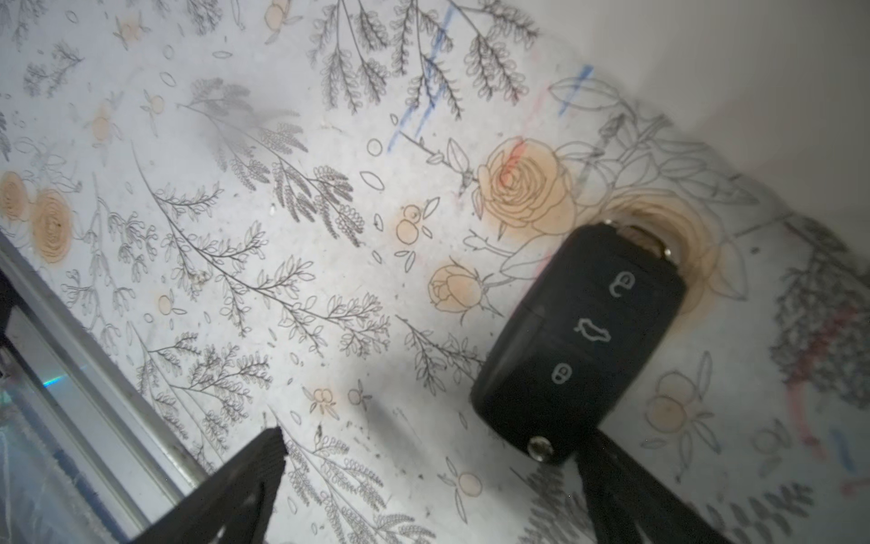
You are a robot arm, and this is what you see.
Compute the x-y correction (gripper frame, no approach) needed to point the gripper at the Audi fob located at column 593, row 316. It's 1.7 inches to the right and 1.6 inches up in the gripper's frame.
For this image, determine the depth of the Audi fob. It's roughly 3.2 inches from the lens.
